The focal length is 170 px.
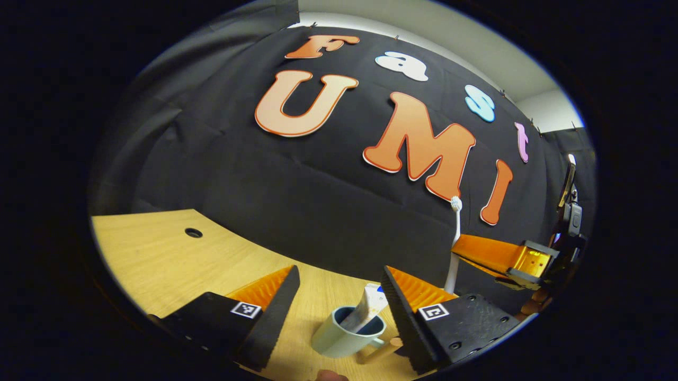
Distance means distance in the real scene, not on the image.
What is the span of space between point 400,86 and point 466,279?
36.59 inches

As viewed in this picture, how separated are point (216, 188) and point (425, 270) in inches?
32.99

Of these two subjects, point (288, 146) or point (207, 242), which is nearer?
point (207, 242)

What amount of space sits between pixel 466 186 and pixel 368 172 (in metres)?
0.38

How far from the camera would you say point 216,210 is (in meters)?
0.51

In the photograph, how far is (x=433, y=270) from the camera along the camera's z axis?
511mm

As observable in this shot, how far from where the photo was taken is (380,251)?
512 millimetres

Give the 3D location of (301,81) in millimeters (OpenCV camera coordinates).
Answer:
(-140, -478, 480)

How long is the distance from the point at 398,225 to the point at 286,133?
48.7cm

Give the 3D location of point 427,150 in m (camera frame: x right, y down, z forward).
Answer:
(0.291, -0.172, 0.488)

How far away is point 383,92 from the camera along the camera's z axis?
48.2 centimetres

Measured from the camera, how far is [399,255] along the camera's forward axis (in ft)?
1.68

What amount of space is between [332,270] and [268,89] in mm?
780

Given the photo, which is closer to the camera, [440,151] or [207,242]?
[207,242]

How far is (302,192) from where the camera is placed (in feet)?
1.64

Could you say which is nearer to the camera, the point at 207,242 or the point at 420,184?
the point at 207,242

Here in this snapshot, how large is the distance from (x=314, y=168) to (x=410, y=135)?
1.092ft

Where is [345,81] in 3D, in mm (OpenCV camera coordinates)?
(19, -466, 480)

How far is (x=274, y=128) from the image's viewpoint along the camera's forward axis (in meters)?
0.49

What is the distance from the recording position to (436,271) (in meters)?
0.51

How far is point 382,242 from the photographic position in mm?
510
